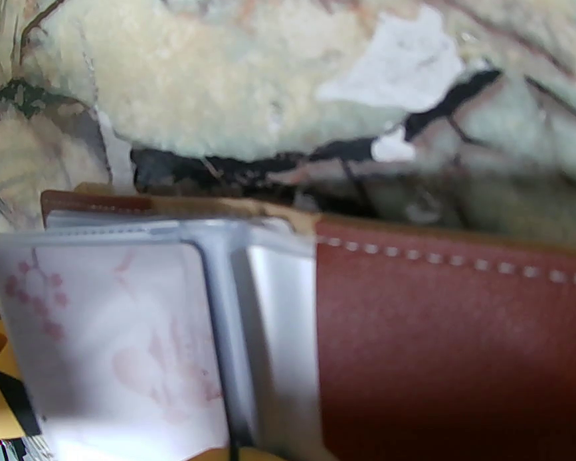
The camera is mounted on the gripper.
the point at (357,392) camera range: 67 mm
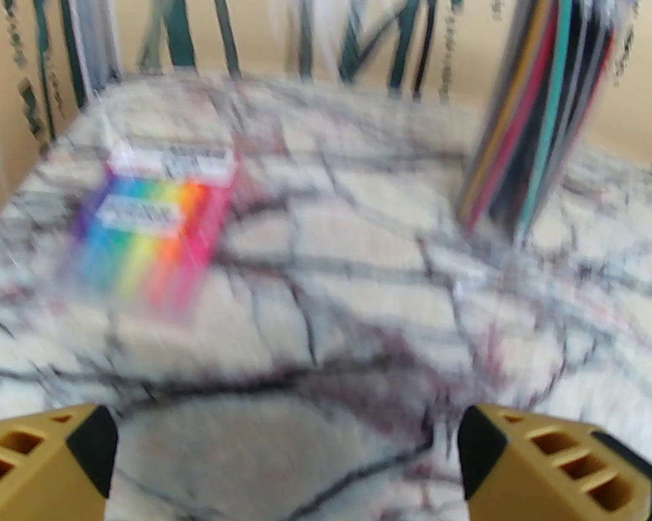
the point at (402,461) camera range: 164 mm
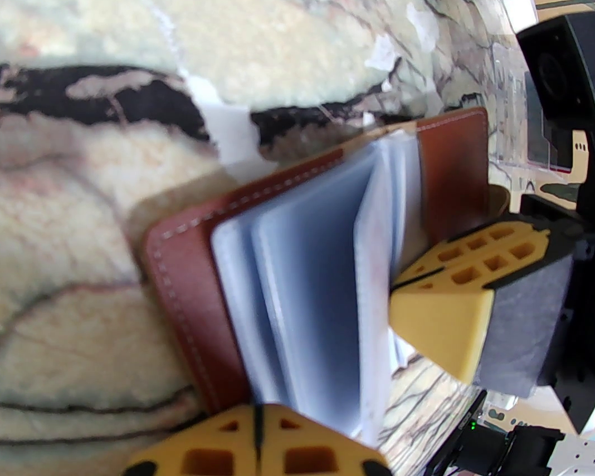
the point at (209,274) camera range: 73 mm
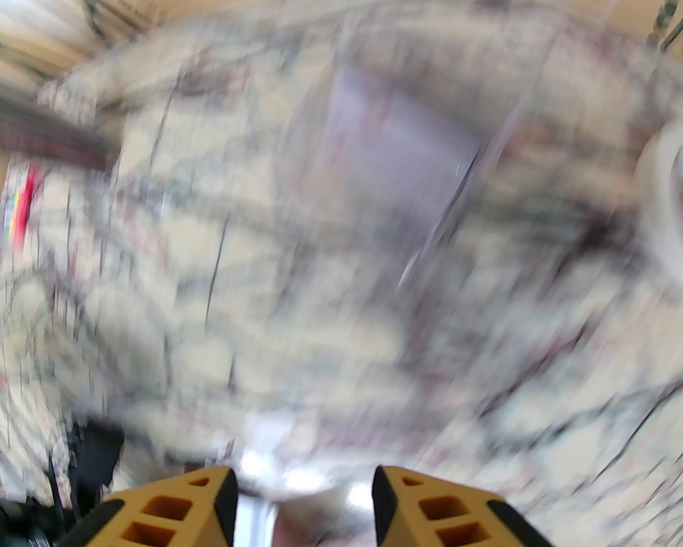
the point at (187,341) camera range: 263 mm
